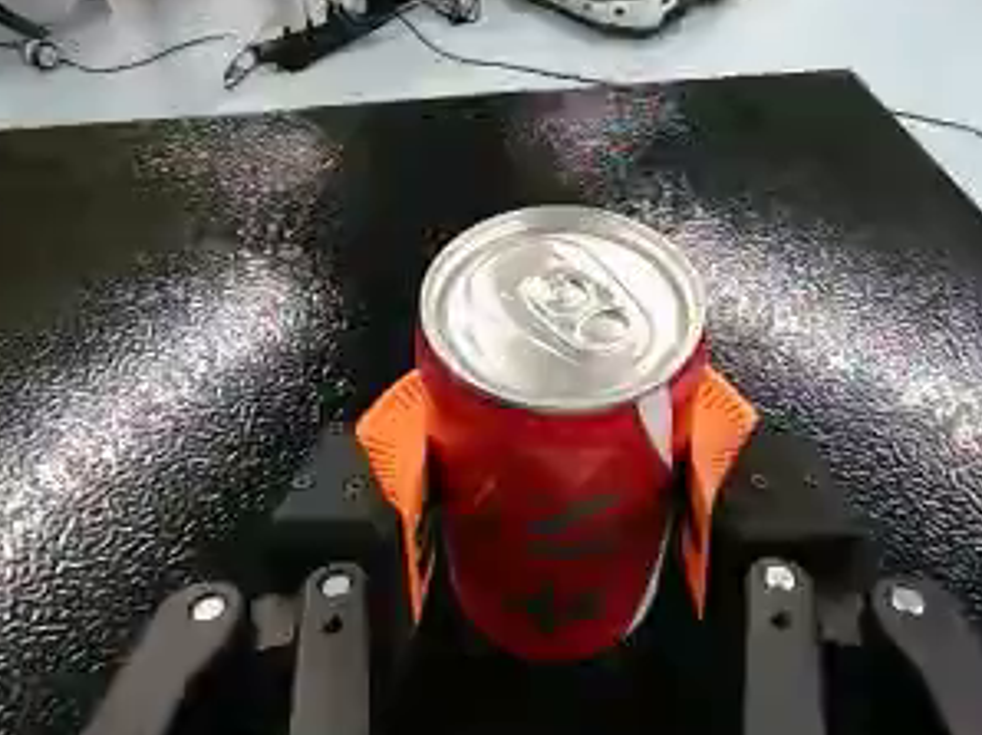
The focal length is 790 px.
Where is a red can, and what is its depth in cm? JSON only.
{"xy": [561, 314], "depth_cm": 16.8}
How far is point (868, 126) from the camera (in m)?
0.402
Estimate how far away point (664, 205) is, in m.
0.345
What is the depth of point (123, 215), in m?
0.321
